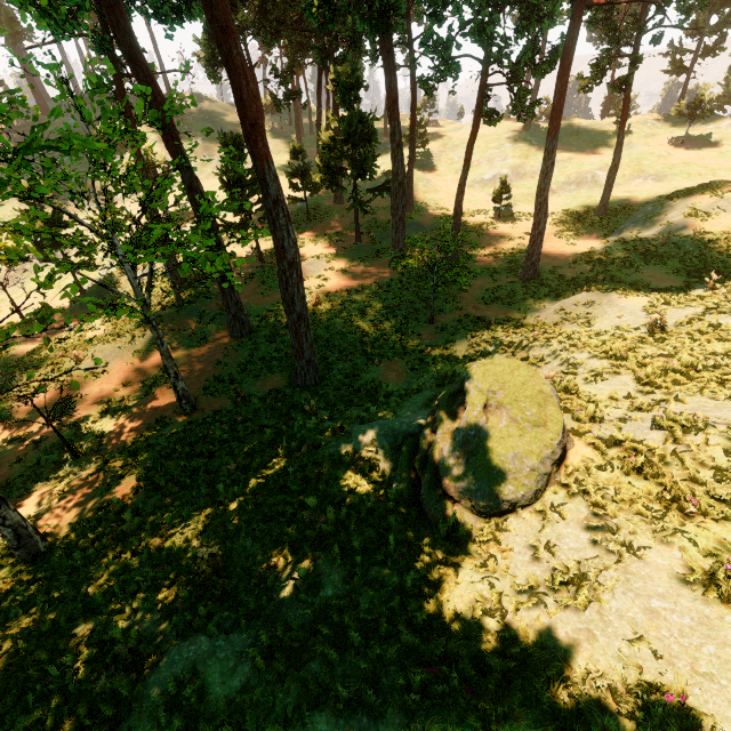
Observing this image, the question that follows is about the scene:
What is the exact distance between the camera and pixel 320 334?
20.0 meters

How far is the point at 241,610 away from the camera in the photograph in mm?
7016

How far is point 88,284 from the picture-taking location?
32875mm

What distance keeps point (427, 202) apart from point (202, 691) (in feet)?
125

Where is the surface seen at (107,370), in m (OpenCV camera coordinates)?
(-13.71, 0.27, 19.45)

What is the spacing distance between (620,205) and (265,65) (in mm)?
65176

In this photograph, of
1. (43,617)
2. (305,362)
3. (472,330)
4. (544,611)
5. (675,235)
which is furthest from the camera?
(675,235)

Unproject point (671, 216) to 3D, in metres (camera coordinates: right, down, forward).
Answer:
(20.32, -9.91, 24.31)

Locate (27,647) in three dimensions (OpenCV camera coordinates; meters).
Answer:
(-7.10, 5.92, 7.68)

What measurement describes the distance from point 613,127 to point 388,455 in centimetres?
5916

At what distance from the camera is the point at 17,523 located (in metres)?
9.38

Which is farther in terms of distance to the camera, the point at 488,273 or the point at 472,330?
the point at 488,273

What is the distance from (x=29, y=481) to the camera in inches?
514

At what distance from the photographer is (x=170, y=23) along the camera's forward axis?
61.6ft

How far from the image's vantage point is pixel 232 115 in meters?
66.9

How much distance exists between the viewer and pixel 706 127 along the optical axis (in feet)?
146

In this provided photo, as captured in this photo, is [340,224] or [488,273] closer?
[488,273]

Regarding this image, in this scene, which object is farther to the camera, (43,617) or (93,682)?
(43,617)

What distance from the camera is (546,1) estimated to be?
62.4 ft

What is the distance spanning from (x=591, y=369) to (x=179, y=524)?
42.2 ft

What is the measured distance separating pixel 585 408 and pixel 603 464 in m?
2.39

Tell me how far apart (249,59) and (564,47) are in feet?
88.4

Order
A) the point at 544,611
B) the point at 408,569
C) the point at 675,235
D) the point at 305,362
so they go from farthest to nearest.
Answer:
1. the point at 675,235
2. the point at 305,362
3. the point at 408,569
4. the point at 544,611
